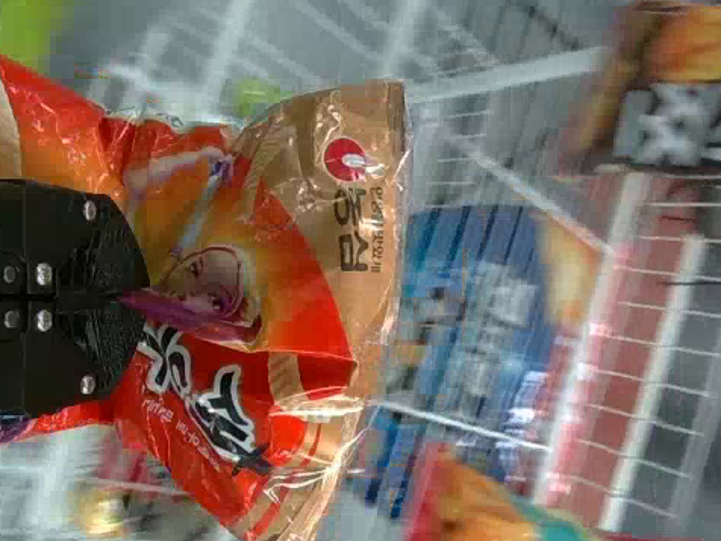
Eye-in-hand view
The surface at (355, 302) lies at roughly 166 millimetres from the camera.
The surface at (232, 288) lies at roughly 175 millimetres from the camera.
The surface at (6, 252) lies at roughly 119 millimetres from the camera.
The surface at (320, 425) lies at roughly 171 millimetres from the camera.
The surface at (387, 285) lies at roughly 169 millimetres from the camera.
